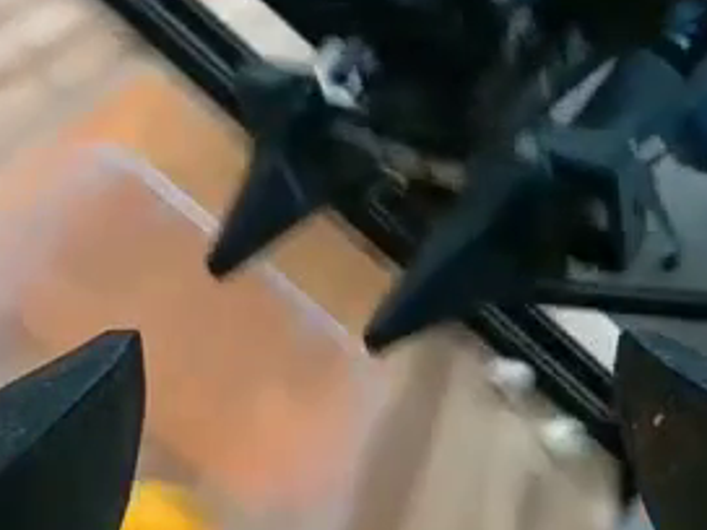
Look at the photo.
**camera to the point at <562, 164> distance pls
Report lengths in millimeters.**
approx. 277 millimeters

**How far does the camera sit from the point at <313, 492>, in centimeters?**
approx. 54.2 centimeters

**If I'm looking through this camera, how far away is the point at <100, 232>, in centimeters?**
approx. 55.1 centimeters

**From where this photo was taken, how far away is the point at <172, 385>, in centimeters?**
approx. 52.1 centimeters

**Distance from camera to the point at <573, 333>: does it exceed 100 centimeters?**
nope

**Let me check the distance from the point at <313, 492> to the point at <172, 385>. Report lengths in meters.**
approx. 0.113 meters

